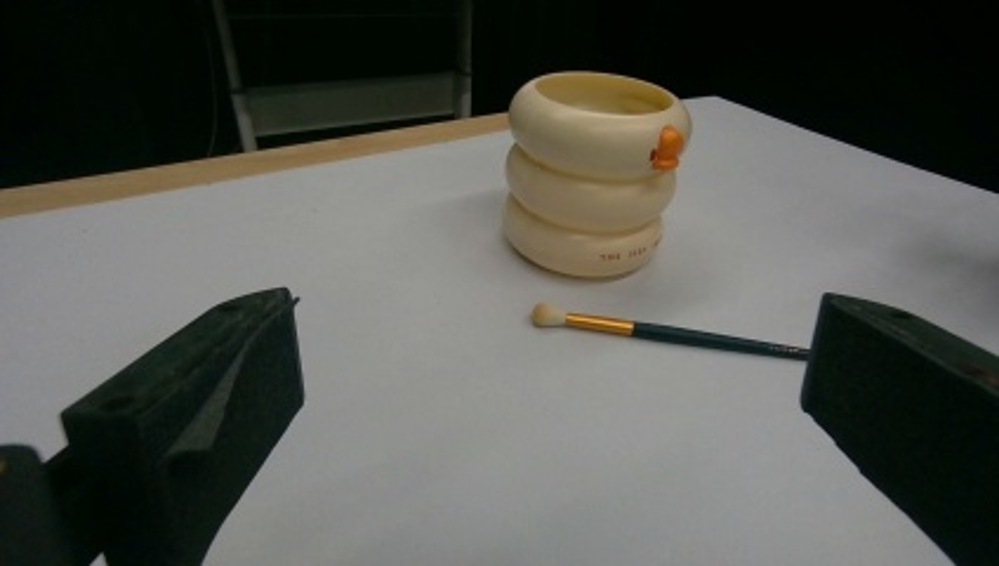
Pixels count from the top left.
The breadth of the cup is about 94 mm.
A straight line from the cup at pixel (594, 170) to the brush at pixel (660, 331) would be 91 mm long.
